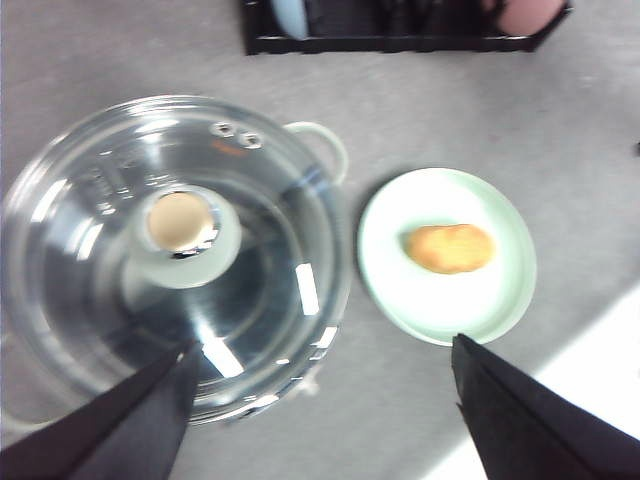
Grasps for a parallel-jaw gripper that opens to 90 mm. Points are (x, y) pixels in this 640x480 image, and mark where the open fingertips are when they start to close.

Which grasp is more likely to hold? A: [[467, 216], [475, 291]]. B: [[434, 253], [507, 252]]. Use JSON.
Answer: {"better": "A", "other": "finger_hits_object"}

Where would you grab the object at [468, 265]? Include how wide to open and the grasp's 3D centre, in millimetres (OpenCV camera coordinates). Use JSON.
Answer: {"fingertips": [[445, 222], [449, 285]], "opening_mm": 72, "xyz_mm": [125, 15, 496]}

